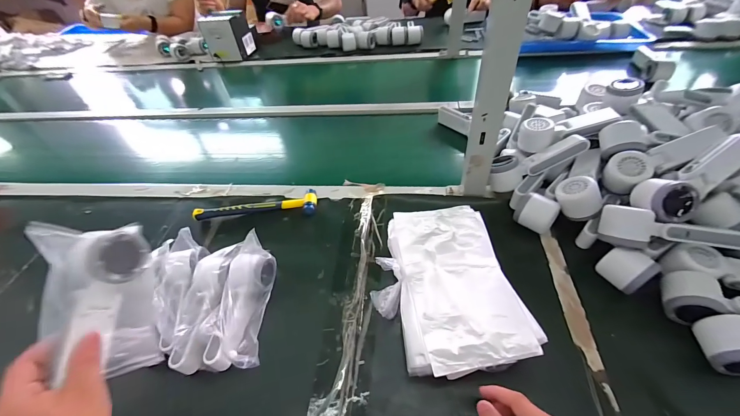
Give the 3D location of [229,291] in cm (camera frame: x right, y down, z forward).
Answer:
(-20.2, 12.0, 44.7)

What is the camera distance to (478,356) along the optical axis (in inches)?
14.86

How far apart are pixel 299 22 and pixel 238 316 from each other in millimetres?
1261

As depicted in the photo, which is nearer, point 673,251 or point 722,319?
point 722,319

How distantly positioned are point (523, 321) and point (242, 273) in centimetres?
38.8

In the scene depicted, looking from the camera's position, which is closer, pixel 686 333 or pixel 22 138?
pixel 686 333

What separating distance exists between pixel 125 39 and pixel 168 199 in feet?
4.564

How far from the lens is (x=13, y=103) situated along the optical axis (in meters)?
1.552

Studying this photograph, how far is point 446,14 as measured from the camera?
1233mm

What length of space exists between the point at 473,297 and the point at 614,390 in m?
0.192

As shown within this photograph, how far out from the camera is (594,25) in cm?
94.3

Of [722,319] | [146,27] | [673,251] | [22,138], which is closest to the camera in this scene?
[722,319]

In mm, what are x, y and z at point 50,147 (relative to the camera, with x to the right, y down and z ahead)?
(-1656, -315, 1607)

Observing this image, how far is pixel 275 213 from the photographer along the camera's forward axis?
2.001 feet

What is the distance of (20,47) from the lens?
4.531 feet

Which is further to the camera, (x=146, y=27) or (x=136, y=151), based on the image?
(x=136, y=151)

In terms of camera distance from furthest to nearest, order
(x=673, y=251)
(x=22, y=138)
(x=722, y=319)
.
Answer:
(x=22, y=138)
(x=673, y=251)
(x=722, y=319)

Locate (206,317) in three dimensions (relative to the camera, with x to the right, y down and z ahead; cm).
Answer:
(-22.3, 14.9, 42.4)

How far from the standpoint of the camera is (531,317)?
40.5 centimetres

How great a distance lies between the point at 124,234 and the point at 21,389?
6.10 inches

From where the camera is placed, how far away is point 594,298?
1.476 feet

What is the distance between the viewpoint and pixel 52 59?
1383mm

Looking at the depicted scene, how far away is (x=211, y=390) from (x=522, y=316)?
1.442 ft
